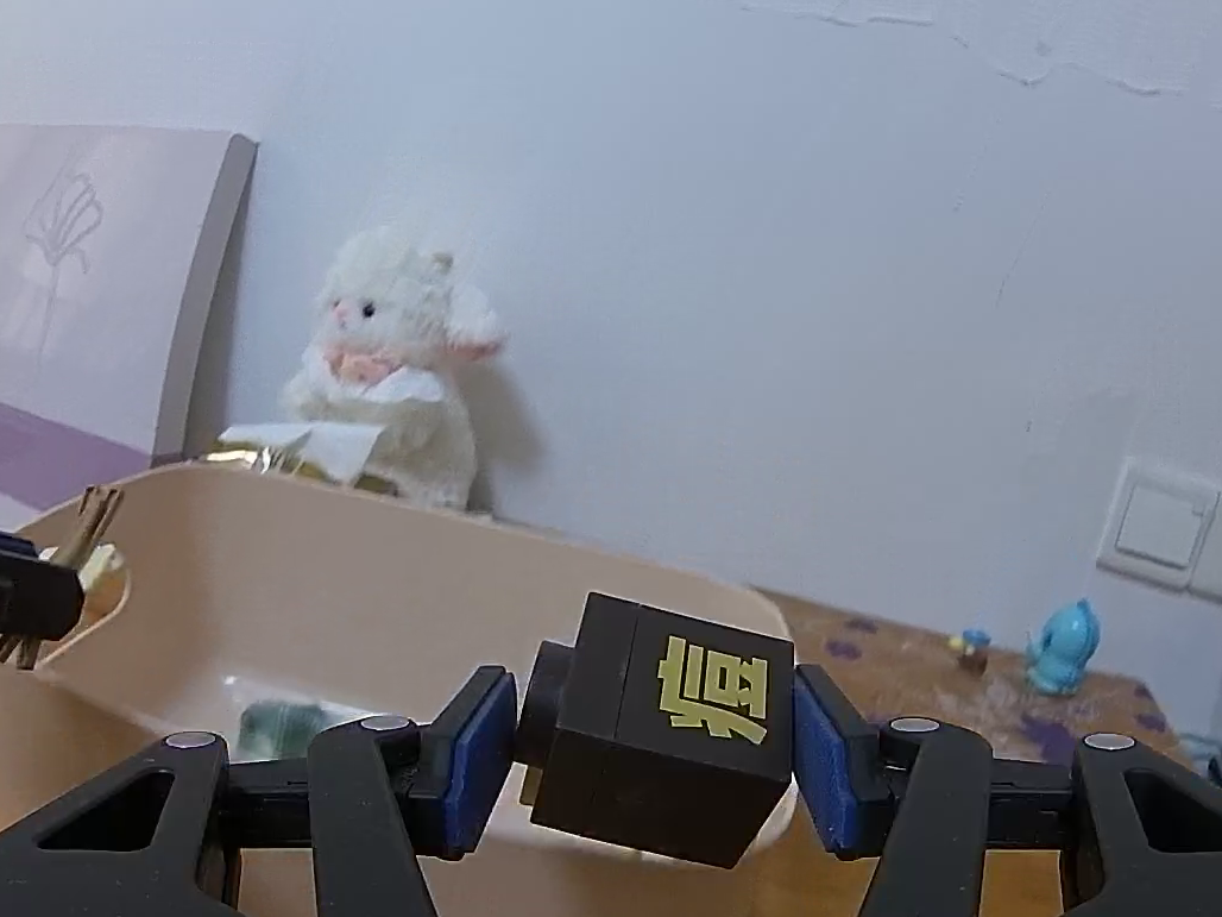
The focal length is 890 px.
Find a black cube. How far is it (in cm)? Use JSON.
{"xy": [671, 735], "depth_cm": 12.2}
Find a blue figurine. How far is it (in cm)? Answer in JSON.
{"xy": [1063, 646], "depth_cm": 58.6}
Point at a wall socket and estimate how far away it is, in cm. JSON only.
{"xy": [1200, 527], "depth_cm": 60.4}
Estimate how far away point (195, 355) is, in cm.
71.3
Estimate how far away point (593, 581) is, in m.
0.387
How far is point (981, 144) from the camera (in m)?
0.586
